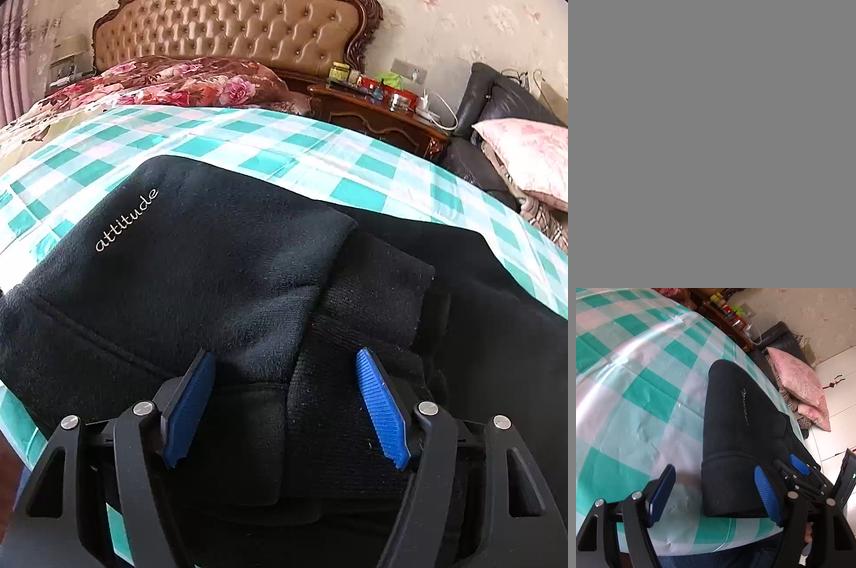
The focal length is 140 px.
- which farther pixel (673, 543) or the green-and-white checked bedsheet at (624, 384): the green-and-white checked bedsheet at (624, 384)
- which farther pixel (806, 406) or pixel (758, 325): pixel (758, 325)
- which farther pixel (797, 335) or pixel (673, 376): pixel (797, 335)
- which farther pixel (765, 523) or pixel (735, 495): pixel (765, 523)
